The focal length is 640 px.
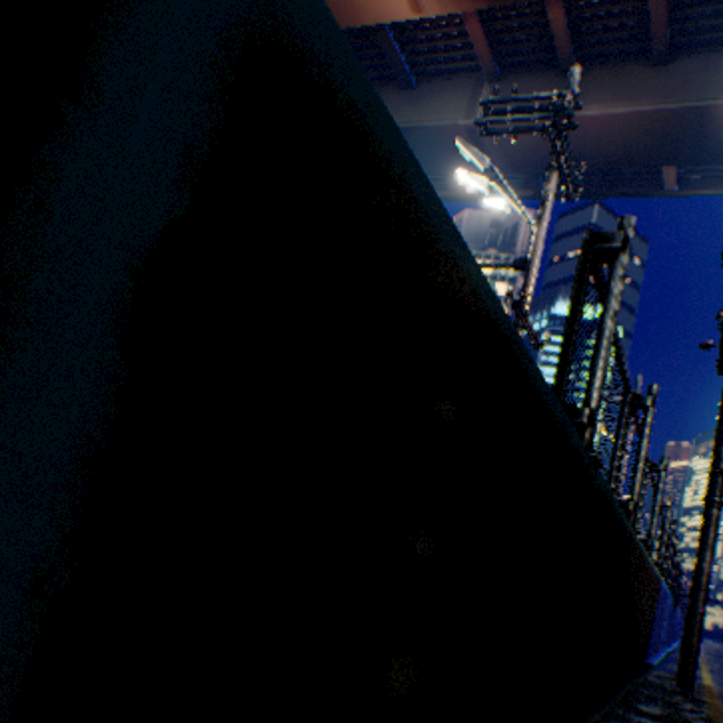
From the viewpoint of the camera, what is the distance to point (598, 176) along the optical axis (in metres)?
21.0

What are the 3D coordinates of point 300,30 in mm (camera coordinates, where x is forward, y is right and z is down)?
(897, -67, -400)

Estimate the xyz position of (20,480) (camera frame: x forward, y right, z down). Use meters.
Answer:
(0.59, -0.29, 0.11)

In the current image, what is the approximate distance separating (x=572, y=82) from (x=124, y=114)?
41.9 feet

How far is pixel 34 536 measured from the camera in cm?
60

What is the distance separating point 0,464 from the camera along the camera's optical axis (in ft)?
1.89

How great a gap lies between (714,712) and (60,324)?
253 inches

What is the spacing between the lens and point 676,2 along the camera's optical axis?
1504 centimetres

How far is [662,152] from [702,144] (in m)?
1.00

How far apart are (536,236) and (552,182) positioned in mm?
1035

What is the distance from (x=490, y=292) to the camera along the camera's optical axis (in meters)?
1.55

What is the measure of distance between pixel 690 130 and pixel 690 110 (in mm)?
674

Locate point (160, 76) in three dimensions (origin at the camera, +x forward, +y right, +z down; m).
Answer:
(0.71, -0.19, -0.27)

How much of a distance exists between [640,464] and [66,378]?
5.27 metres

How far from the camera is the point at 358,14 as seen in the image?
53.5 feet

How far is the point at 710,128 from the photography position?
52.1 ft

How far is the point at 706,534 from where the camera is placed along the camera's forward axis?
6929 mm

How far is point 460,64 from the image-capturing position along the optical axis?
61.9 feet
